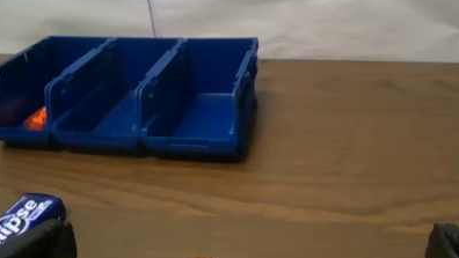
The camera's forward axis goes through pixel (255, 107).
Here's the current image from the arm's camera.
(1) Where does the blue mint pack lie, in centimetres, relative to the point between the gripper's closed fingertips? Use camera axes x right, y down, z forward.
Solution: (-18.0, 5.3, 21.5)
